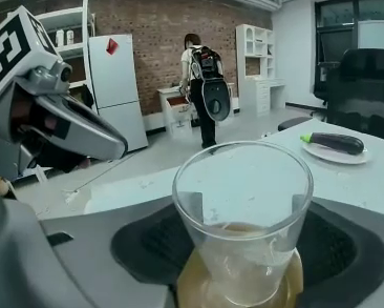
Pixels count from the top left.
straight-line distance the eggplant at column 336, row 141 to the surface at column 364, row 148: 3.3in.
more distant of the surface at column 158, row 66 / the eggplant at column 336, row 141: The surface at column 158, row 66.
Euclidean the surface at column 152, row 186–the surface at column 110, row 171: 73.9in.
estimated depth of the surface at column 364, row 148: 9.5in.
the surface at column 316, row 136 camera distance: 12.3in.
